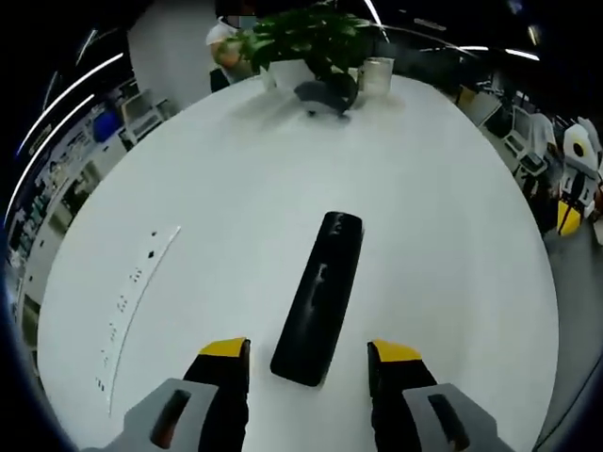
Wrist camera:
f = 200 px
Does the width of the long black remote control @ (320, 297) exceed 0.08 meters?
No.

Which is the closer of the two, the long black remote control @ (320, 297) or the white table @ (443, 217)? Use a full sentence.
When the long black remote control @ (320, 297) and the white table @ (443, 217) are compared by distance to the camera, the closer is the long black remote control.

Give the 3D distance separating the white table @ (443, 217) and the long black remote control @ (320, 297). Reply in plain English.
Straight-line distance, the white table @ (443, 217) to the long black remote control @ (320, 297): 0.175 meters.

